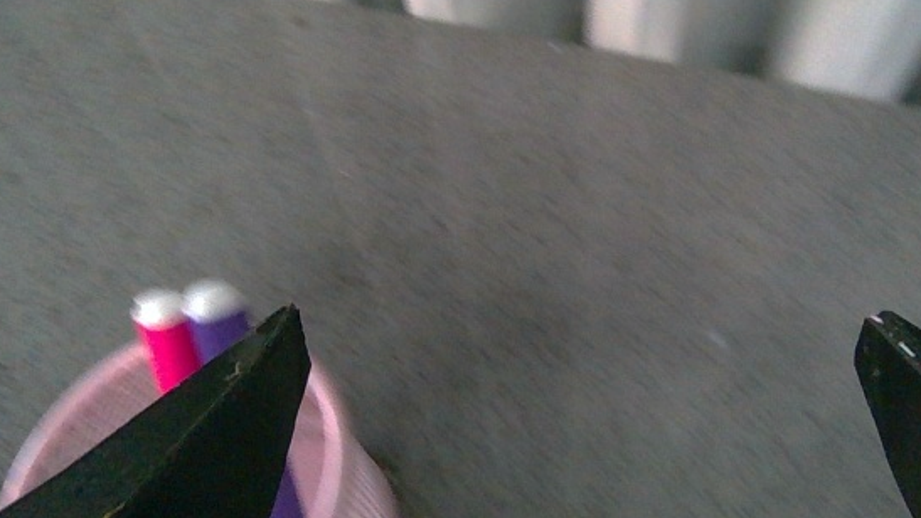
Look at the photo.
If an object sitting exactly at the photo's centre swapped places with the pink pen seen at (160, 320), which way would the pink pen seen at (160, 320) move, right or left?
(a) right
(b) left
(a) right
Would a gripper starting at the right edge of the image have less or more risk of hitting the pink pen seen at (160, 320) than one at the left edge?
(a) less
(b) more
(a) less
